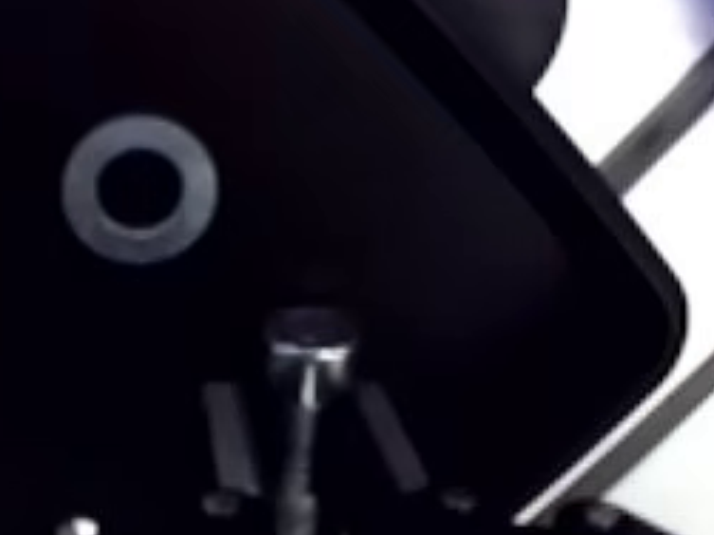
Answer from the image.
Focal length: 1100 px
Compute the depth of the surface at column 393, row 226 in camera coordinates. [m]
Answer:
0.175 m
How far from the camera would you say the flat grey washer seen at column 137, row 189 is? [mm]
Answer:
163 mm
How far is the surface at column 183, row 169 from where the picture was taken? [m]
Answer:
0.163 m
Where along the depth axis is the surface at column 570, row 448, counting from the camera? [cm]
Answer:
18.8 cm
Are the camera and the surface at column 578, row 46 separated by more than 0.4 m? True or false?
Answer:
false
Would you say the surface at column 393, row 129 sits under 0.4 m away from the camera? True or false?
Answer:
true
